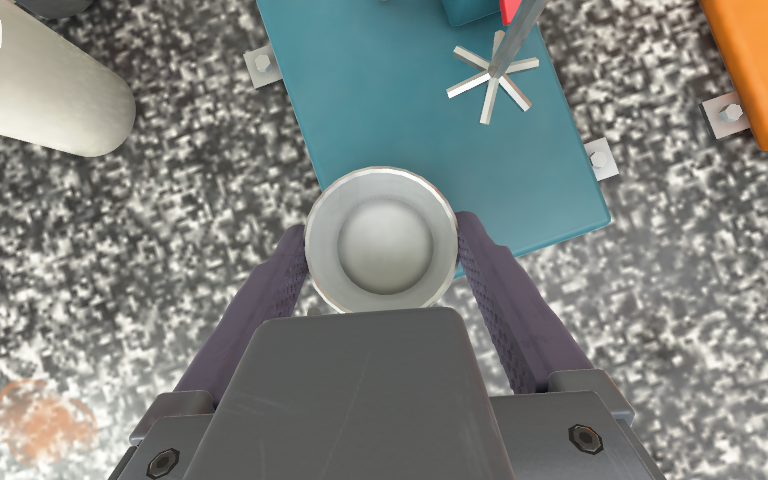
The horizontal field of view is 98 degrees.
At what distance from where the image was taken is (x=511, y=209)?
0.23 m

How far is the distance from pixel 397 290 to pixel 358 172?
8.5cm

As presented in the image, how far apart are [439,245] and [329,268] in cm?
6.2

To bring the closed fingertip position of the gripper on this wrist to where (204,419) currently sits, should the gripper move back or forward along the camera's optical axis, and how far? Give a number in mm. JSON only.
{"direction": "back", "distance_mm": 108}

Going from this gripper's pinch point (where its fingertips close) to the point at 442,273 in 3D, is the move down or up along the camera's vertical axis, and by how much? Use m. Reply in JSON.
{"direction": "down", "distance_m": 0.019}

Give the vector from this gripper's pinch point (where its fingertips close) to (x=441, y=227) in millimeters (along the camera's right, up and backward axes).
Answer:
(31, 3, -5)

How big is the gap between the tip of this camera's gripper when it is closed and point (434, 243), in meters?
0.05

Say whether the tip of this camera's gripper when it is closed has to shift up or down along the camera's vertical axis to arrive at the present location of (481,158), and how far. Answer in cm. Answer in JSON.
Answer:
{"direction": "up", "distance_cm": 5.2}

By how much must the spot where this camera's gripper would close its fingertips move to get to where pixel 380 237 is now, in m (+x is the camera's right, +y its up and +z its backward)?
(-0.001, -0.002, -0.040)

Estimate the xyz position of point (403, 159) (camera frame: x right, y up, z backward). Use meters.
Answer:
(0.013, 0.055, -0.229)

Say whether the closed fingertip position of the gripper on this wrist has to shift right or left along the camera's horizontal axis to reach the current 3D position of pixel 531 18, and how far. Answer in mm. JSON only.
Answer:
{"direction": "right", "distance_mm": 40}

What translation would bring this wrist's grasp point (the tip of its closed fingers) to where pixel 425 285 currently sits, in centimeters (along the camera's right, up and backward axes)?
(2.4, -2.8, -1.4)

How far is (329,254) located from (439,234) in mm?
62

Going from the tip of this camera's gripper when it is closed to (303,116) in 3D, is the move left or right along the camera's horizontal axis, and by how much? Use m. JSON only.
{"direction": "left", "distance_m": 0.054}

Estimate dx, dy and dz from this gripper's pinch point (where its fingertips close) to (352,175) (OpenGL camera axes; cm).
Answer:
(-1.3, 2.6, 1.6)

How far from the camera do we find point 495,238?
0.23 meters

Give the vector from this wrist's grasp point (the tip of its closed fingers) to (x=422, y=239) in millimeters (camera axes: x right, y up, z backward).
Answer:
(25, -3, -39)

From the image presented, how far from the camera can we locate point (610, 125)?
0.24m

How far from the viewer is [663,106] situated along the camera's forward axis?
0.24m

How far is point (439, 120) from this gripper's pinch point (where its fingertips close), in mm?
106
